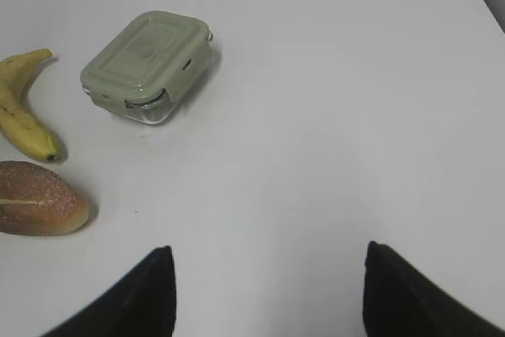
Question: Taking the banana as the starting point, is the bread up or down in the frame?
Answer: down

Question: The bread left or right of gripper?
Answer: left

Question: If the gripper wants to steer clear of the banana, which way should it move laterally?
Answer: right

